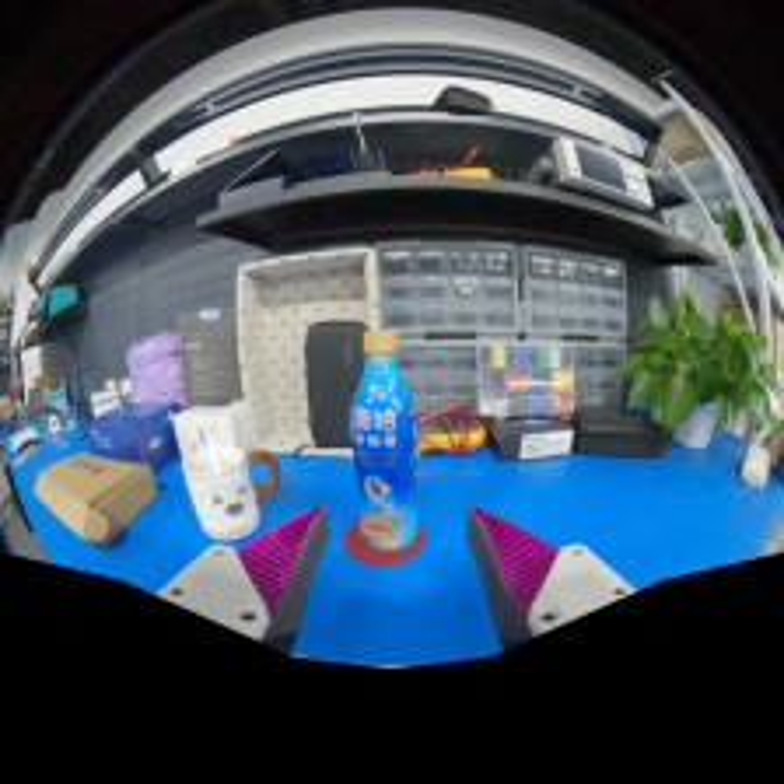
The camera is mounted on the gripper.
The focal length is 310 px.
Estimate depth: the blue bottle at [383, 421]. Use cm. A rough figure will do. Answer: 25
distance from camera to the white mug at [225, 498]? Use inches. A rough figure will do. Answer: 11
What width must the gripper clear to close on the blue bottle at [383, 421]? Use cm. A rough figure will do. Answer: 5
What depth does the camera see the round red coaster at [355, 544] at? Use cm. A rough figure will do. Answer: 30
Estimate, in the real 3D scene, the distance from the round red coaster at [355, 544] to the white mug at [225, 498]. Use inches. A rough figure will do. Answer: 6
